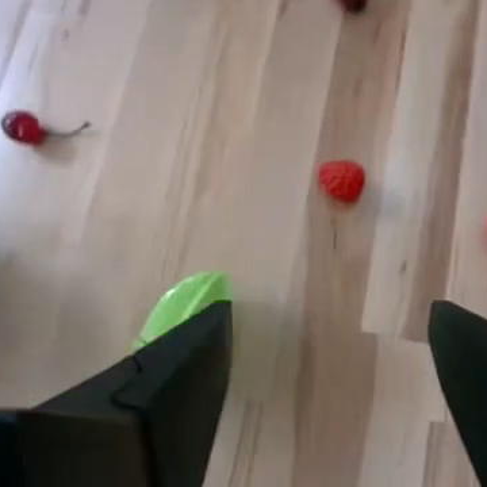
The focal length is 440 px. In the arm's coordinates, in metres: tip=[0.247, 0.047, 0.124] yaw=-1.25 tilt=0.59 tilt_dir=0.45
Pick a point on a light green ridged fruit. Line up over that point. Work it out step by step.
Light green ridged fruit: at (203, 290)
Where the gripper would land: (341, 341)
Error right in the image ~ -0.070 m
Error up in the image ~ 0.025 m
Image right, in the arm's axes = (cos(yaw), sin(yaw)) = (cos(-1.25), sin(-1.25)) = (0.315, -0.949)
Image up, in the arm's axes = (-sin(yaw), cos(yaw)) = (0.949, 0.315)
Move = error right * image right + error up * image up = -0.070 * (0.315, -0.949) + 0.025 * (0.949, 0.315) = (0.002, 0.074) m
Goal = tip + move = (0.247, 0.047) + (0.002, 0.074) = (0.249, 0.121) m
Length of the move = sqrt(0.002**2 + 0.074**2) = 0.074 m
Lined up to begin with (within 0.02 m)? 0.074 >= 0.02, so no
